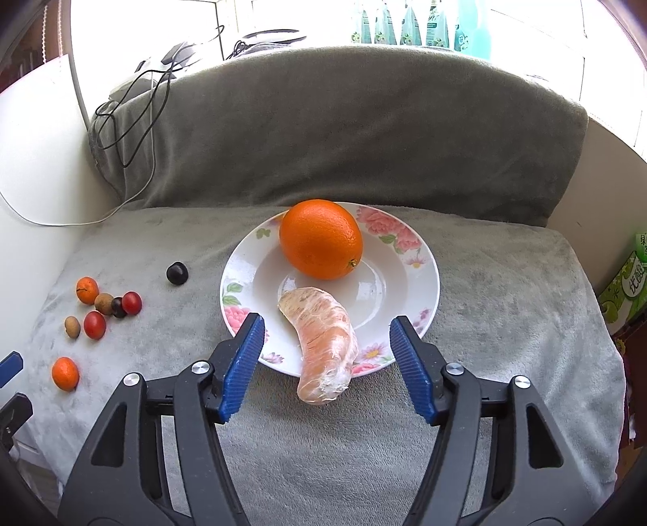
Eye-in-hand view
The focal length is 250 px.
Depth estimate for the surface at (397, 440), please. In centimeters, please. ~12.7 centimeters
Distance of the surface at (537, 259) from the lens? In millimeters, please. ~216 millimeters
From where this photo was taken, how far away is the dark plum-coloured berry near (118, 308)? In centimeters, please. ~20.3 centimeters
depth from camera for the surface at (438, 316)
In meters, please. ~0.191 meters
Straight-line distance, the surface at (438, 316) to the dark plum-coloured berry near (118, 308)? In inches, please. ~12.9 inches
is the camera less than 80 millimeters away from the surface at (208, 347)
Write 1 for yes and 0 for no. 0
